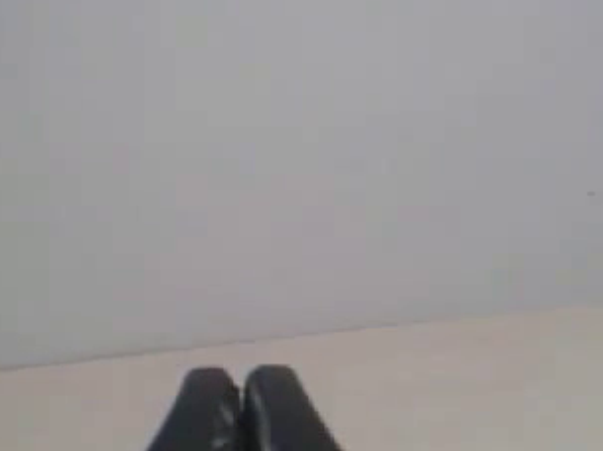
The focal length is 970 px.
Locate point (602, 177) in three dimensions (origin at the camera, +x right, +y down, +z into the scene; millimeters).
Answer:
(197, -33, 658)

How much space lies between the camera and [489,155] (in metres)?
0.66

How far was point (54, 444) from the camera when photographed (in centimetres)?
64.1

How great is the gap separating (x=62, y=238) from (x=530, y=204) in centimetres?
33.6

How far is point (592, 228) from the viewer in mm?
672

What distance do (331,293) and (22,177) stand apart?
24.0cm

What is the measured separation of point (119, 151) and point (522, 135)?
27.7 cm

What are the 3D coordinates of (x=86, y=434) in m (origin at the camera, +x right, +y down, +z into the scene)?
(-0.142, 0.137, 0.645)

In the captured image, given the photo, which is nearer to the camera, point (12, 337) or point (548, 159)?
point (548, 159)

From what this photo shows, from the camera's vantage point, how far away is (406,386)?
2.084 ft

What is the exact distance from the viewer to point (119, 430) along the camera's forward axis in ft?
2.11

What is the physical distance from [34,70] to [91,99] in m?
0.04

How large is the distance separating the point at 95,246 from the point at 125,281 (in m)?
0.04

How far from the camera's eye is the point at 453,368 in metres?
0.65

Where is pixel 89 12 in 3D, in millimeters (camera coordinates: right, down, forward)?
(-144, -144, 648)

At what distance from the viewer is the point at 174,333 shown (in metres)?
0.73

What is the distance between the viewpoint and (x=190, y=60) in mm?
655

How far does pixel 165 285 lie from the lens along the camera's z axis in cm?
72.2

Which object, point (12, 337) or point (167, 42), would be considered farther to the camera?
point (12, 337)

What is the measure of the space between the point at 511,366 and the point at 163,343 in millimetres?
258
